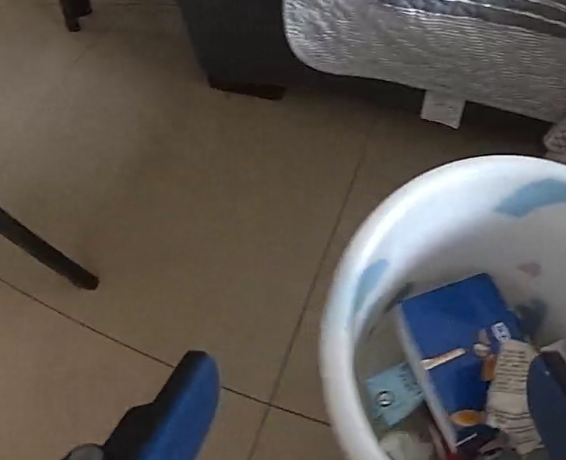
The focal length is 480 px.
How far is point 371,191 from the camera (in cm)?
58.4

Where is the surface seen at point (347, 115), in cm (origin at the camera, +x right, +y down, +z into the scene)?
(8.7, -15.9, 65.0)

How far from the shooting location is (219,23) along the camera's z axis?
1.878 feet

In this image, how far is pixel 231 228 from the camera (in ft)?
1.933

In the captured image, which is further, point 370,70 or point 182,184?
point 182,184

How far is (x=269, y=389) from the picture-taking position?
48.6 centimetres

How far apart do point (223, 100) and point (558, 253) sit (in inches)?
22.00

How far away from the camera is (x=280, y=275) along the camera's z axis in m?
0.548

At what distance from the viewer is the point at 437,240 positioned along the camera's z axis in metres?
0.258

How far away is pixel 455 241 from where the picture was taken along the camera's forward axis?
10.32 inches

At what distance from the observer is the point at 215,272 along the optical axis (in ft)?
1.851

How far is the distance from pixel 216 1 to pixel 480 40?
319 millimetres

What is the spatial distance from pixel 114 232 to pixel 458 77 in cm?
46.5

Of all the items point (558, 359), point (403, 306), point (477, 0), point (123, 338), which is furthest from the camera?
point (123, 338)

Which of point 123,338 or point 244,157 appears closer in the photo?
point 123,338

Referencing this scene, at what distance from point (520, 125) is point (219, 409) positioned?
46.1 centimetres

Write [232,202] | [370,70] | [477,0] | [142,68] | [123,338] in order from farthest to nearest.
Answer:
[142,68] > [232,202] > [123,338] > [370,70] > [477,0]

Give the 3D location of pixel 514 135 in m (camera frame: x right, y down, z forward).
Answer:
(0.269, -0.114, 0.510)

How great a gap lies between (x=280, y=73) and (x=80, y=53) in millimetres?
482

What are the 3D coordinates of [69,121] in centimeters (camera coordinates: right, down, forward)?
(-36.8, -18.1, 74.5)

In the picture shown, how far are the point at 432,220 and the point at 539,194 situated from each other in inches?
2.35

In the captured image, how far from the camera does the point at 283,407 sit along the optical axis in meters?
0.475

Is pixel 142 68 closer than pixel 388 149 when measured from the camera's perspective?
No
